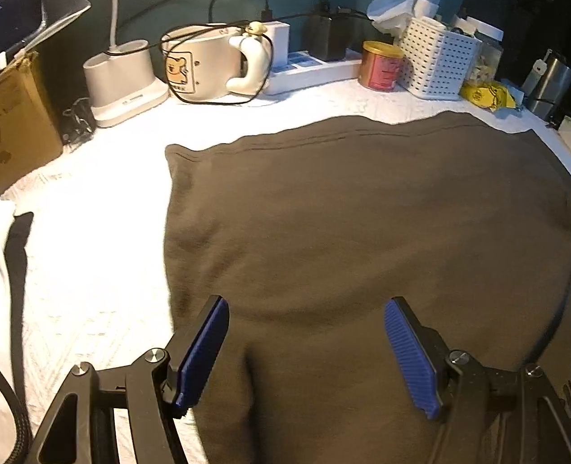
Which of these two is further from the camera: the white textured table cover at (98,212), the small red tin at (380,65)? The farther one is the small red tin.
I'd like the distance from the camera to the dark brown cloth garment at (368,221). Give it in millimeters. Approximately 190 millimeters.
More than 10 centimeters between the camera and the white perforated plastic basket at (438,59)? yes
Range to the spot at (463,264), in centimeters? It's roughly 16.7 centimeters from the lens.
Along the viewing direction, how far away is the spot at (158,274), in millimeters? Its depth is about 164 millimeters.
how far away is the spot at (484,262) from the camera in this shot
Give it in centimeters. 16.7 centimeters from the camera.
